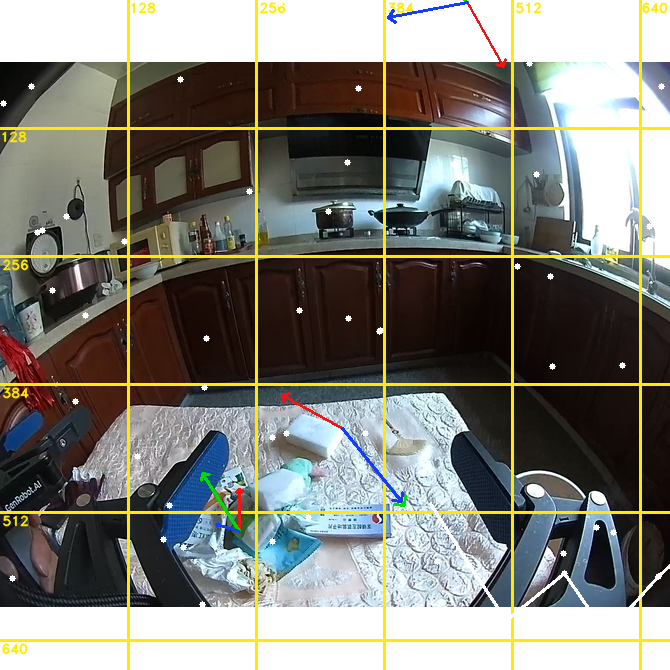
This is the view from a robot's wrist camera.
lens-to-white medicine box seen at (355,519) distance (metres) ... 0.28
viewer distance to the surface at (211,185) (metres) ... 1.32
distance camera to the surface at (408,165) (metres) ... 1.52
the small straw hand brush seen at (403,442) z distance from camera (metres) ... 0.42
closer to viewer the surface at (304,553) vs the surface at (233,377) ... surface at (304,553)
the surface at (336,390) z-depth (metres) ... 1.49
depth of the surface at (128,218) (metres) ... 1.27
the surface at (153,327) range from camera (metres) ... 1.12
